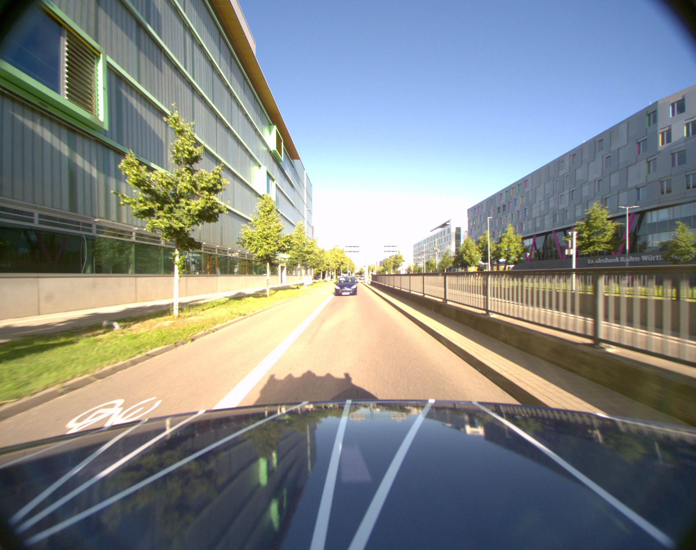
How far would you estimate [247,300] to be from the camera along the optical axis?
50.5 ft

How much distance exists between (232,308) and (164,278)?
5.76m

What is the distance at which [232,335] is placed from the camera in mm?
7165

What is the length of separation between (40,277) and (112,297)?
8.88 feet

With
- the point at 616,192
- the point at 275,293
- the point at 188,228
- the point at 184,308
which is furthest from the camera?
the point at 616,192

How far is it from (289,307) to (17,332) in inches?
343

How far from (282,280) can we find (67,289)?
30502mm

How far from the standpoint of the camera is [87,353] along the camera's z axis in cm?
520

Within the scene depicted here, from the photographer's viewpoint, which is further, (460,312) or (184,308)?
(184,308)

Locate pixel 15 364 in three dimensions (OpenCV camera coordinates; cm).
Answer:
(-616, 159, 451)

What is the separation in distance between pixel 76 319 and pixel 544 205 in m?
78.6

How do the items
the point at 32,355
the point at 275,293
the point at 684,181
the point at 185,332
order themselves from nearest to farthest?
the point at 32,355
the point at 185,332
the point at 275,293
the point at 684,181

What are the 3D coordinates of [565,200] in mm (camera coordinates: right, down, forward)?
(47182, -16776, 53375)

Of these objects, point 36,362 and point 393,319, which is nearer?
point 36,362

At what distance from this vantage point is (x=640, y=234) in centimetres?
4059

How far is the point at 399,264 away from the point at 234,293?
1589 inches

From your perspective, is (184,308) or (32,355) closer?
(32,355)

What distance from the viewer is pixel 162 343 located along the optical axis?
19.3 feet

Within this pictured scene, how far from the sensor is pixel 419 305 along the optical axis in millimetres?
10511

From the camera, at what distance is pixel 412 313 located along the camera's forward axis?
942cm

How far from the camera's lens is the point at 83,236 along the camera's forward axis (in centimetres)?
993

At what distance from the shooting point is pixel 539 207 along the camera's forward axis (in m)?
60.6

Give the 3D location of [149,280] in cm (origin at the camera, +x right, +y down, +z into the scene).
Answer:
(-1069, 13, 1305)
